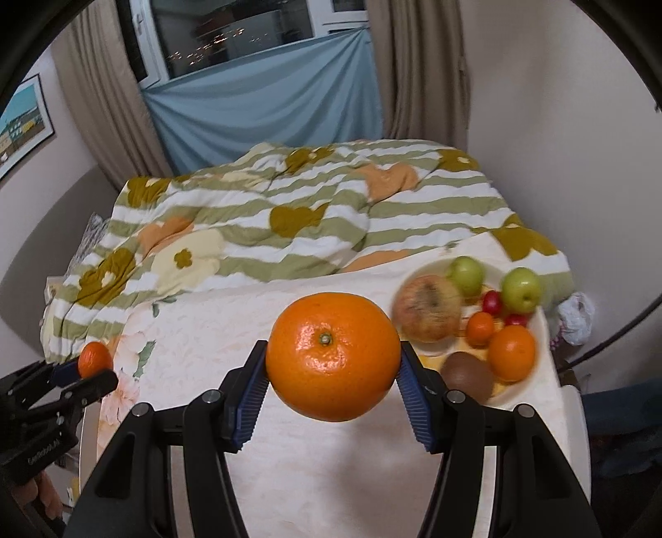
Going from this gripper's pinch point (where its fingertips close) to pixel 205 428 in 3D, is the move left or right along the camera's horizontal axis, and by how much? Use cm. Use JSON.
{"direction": "left", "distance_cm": 3.6}

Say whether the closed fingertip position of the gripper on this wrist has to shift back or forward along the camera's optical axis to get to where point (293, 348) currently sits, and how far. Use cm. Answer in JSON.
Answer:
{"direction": "back", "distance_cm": 3.6}

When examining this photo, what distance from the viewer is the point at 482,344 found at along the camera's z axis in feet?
0.775

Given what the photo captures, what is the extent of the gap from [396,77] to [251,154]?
2.699 feet

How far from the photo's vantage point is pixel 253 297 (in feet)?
1.160

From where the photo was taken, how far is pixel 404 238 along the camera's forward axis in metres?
0.638

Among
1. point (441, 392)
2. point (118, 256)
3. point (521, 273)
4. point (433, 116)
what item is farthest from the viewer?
point (433, 116)

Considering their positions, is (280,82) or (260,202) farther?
(280,82)

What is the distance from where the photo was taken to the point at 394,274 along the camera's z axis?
1.158ft

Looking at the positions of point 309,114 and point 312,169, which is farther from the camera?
point 309,114

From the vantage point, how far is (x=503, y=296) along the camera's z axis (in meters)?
0.238

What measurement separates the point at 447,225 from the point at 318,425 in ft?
1.951

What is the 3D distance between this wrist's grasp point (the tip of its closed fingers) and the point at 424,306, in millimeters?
134

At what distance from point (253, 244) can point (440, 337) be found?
615mm

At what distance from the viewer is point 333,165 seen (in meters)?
0.925

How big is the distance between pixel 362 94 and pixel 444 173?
73.7 cm

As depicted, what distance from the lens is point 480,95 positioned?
758 millimetres

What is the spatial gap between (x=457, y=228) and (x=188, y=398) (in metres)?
0.662

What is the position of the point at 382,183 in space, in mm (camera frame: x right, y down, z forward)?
(169, -325, 778)

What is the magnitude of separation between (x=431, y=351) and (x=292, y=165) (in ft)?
3.201

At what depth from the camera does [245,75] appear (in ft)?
3.121

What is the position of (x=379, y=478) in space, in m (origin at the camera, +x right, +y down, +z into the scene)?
(0.046, 0.187, 0.188)

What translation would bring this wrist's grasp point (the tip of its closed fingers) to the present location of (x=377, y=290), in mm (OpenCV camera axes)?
(60, -27, 201)

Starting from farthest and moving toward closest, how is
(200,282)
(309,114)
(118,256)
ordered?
1. (309,114)
2. (118,256)
3. (200,282)

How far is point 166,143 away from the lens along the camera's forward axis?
3.793 ft

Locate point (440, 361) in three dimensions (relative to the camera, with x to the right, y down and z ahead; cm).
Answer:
(11.8, 8.5, 25.0)

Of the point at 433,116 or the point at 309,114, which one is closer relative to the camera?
the point at 433,116
